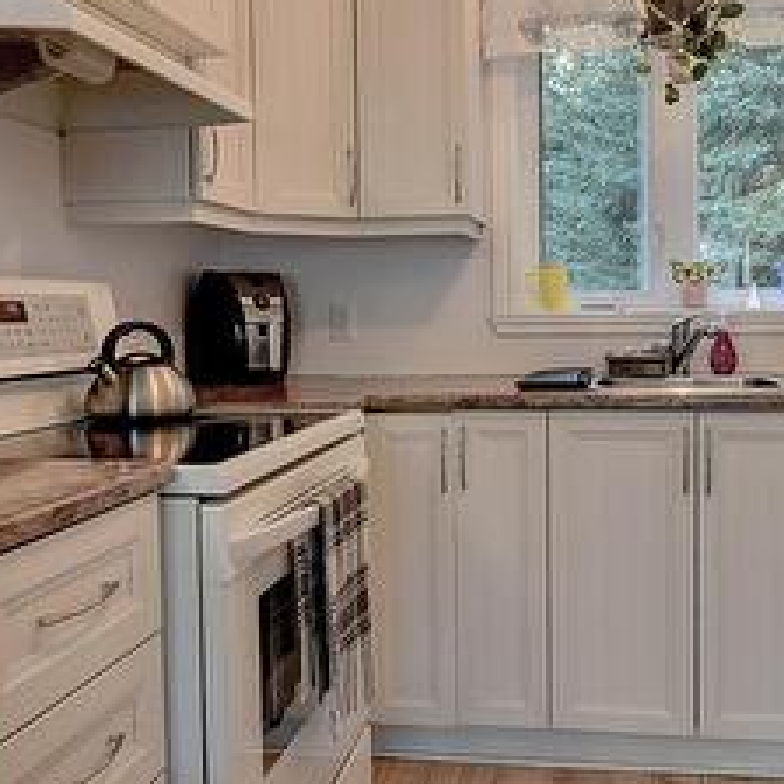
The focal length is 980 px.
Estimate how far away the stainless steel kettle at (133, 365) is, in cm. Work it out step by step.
Endpoints: (84, 396), (196, 397)
True size ≈ 22.5 cm
Size in the image = √((196 − 84)² + (397 − 396)²) = 112 px
Depth = focal length × true size / size in the image = 980 × 22.5 / 112 = 196.9 cm
